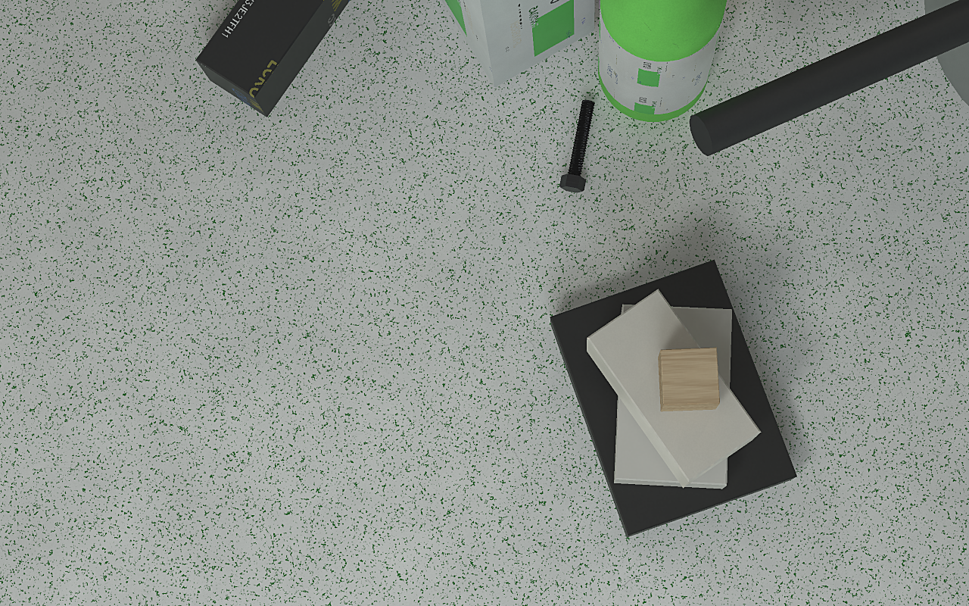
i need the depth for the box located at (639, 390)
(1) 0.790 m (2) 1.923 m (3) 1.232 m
(1) 0.790 m
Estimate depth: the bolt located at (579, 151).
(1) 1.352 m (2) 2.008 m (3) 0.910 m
(3) 0.910 m
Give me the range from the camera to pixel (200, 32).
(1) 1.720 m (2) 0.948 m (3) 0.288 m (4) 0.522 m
(2) 0.948 m
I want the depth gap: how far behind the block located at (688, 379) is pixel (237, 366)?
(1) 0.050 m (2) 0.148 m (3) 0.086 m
(2) 0.148 m
